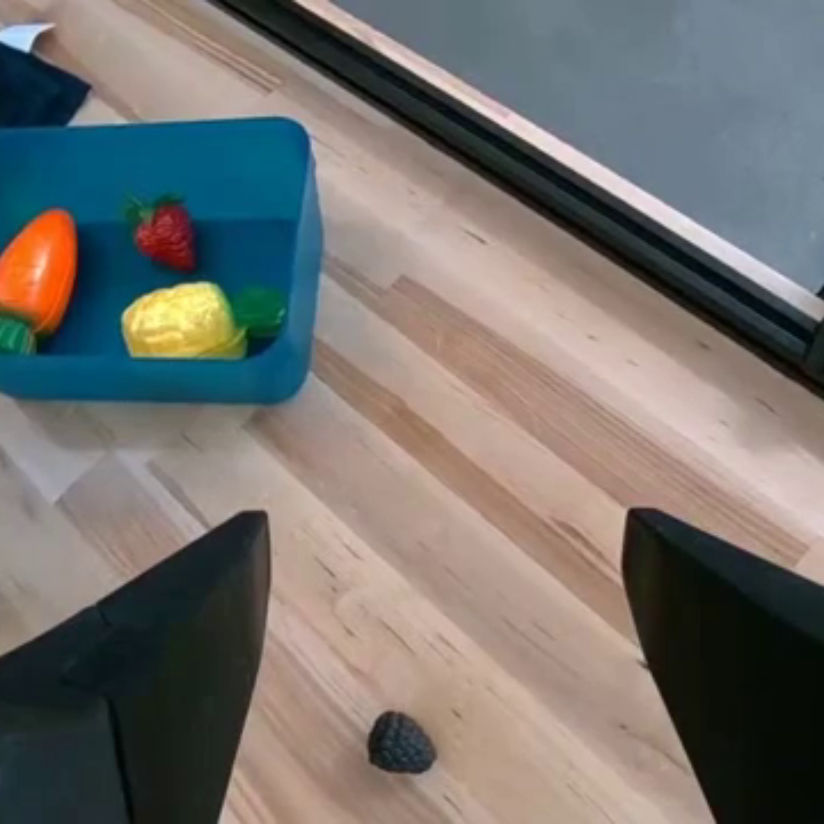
you need to point at the strawberry - up or down in your camera picture?
Up
To center the blue tupperware on the gripper's axis, what sideways and vertical motion is required? I need it in centimetres.
Left by 8.5 cm, then up by 4.2 cm
How far is it from the fingertips to the carrot seen at 33,278? I need it in centimetres.
33.5 cm
Say whether the arm needs to shift left or right to align with the strawberry.
Left
Forward distance along the gripper's axis, fingertips to the strawberry? I need it in centimetres.
29.3 cm
